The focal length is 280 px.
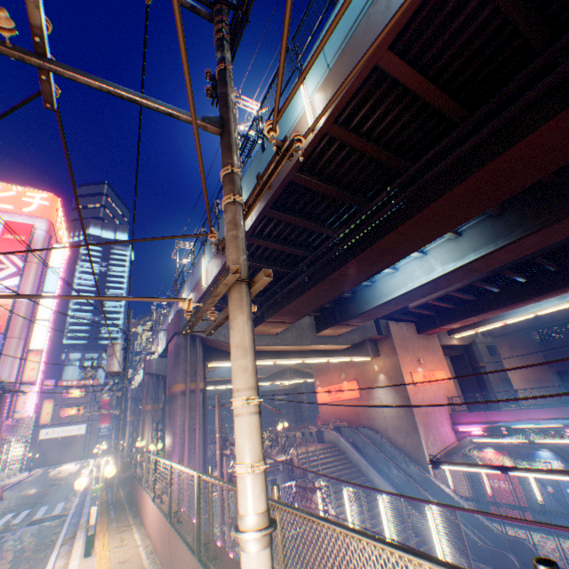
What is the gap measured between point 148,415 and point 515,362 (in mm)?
44021

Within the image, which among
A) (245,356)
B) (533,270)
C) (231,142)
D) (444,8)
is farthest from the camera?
(533,270)

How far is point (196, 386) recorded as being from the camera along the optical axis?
623 inches

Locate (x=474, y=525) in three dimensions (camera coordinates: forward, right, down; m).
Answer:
(17.22, 11.49, 14.61)

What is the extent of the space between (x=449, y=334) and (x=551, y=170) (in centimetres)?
2508

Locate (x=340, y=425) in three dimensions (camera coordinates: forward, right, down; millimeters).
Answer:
(25672, 5014, 12716)

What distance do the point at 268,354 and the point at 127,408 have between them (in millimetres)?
60925

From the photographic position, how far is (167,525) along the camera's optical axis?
6754 mm

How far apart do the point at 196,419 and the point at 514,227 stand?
1707 cm

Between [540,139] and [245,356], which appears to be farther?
[540,139]

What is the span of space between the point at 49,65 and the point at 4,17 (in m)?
0.35

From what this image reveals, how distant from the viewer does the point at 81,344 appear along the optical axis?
251 feet

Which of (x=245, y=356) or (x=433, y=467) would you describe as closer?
(x=245, y=356)

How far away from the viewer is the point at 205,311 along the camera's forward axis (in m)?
2.97

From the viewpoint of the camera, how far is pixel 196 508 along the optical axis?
15.8 feet

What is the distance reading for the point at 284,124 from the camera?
877 cm

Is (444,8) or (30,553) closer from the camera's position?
(444,8)

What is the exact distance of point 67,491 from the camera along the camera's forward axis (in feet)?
65.6

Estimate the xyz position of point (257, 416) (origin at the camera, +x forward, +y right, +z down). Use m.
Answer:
(2.10, -0.20, 0.98)

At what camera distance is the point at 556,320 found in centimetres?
3406

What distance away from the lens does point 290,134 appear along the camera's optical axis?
842 centimetres

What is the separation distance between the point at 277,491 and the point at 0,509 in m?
24.4

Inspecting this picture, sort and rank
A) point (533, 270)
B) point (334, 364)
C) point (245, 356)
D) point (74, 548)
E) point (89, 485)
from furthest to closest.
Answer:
point (334, 364)
point (89, 485)
point (533, 270)
point (74, 548)
point (245, 356)
